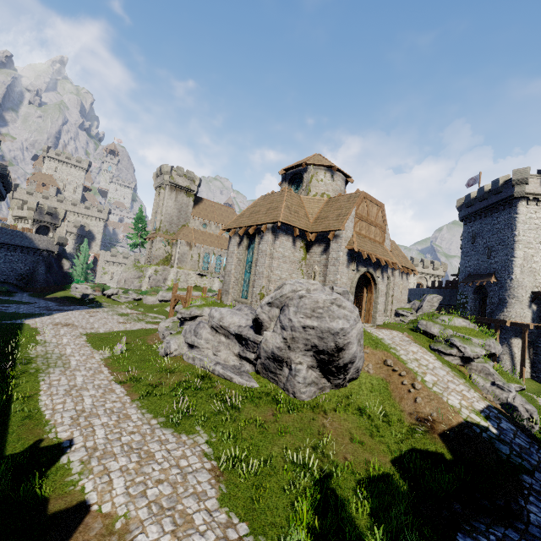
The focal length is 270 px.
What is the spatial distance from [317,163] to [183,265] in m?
39.4

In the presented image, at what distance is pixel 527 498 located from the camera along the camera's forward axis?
7738mm

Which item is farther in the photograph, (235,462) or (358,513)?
(235,462)

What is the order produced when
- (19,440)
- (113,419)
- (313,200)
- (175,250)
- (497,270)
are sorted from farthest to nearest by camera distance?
(175,250), (497,270), (313,200), (113,419), (19,440)

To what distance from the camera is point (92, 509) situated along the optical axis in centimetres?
659

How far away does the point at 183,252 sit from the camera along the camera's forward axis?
177 ft

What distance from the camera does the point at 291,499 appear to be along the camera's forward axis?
25.2ft

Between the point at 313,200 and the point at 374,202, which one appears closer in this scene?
the point at 374,202

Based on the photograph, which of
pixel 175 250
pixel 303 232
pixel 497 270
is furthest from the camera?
pixel 175 250

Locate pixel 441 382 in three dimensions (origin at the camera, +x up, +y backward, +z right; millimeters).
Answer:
(-5127, -12383, 7836)

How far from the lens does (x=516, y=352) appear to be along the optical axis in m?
27.9

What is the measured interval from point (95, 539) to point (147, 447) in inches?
119

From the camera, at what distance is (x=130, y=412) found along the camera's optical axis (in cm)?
1102

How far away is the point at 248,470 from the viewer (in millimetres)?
8289

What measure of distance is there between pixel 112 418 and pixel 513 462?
46.2 ft

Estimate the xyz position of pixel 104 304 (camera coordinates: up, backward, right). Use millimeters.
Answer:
(-5039, -39812, -24447)

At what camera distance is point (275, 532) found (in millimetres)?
6633

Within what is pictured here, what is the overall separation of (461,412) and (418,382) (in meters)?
1.92

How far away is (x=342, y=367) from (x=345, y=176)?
16264 mm

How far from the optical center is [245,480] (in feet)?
26.8

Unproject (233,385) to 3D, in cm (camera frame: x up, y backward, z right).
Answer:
(-588, -1378, -187)

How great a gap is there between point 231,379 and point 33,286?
181 ft

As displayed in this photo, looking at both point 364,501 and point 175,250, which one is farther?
point 175,250
